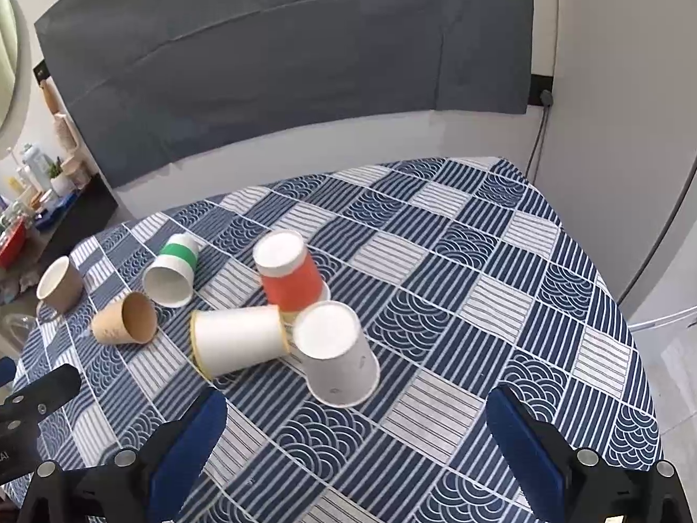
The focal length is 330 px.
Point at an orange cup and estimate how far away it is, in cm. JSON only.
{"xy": [292, 282], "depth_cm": 31.4}
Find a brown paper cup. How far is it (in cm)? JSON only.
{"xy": [128, 320], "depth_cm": 34.4}
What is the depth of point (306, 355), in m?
0.239
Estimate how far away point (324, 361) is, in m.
0.238
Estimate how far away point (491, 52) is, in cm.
51.3
